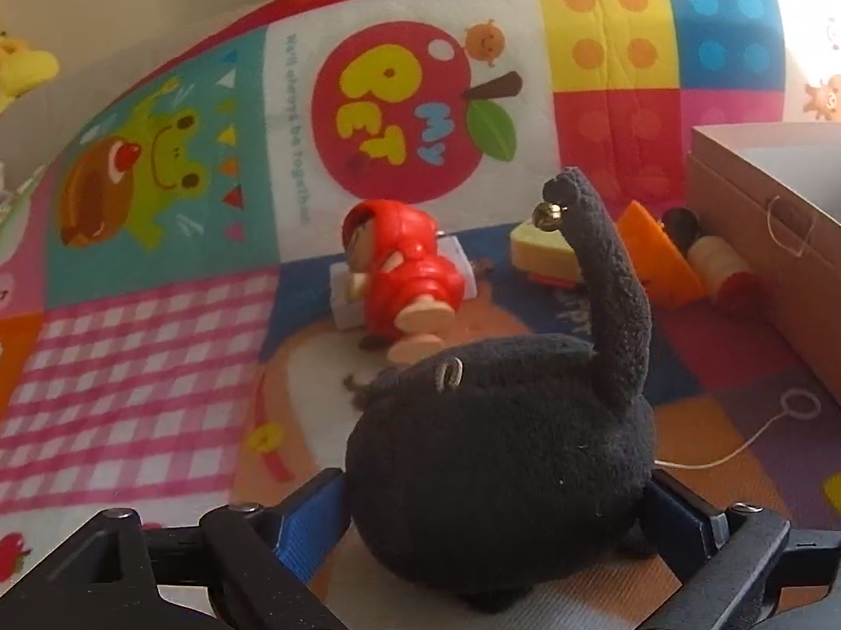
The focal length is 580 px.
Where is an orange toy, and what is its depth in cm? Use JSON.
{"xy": [670, 283], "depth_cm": 25.9}
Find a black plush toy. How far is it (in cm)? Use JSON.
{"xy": [498, 463], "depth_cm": 12.0}
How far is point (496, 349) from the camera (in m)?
0.126
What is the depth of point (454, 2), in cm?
35.6
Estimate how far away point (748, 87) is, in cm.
38.6
